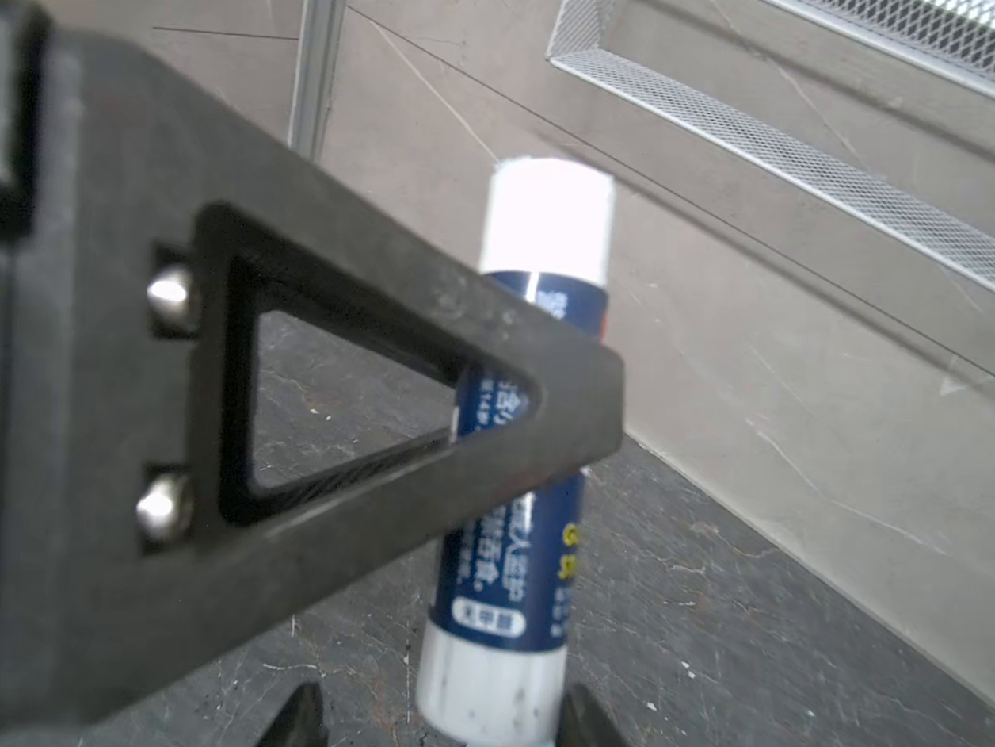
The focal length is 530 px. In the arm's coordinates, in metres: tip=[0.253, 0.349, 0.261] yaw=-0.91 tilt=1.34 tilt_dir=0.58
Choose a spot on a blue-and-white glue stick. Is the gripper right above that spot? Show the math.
Blue-and-white glue stick: pixel (500, 614)
Where the gripper would land: (437, 706)
Gap right in the picture ≈ 0.004 m
Gap up in the picture ≈ 0.006 m
Picture right, in the arm's axes = (cos(yaw), sin(yaw)) = (cos(-0.91), sin(-0.91)) = (0.614, -0.790)
Picture up, in the arm's axes = (-sin(yaw), cos(yaw)) = (0.790, 0.614)
Move = gap right × picture right + gap up × picture up = 0.004 × (0.614, -0.790) + 0.006 × (0.790, 0.614) = (0.007, 0.001) m
Goal = tip + move = (0.253, 0.349) + (0.007, 0.001) = (0.260, 0.350) m
Length of the move = √(0.007² + 0.001²) = 0.007 m
Lined up (within 0.02 m)? 0.007 < 0.02, so yes
